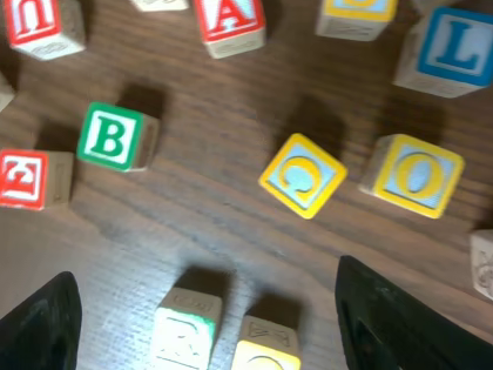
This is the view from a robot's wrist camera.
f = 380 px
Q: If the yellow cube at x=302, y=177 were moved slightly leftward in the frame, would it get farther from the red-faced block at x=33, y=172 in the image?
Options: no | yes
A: no
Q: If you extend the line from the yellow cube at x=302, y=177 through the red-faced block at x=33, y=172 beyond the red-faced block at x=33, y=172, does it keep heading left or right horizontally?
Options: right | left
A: left
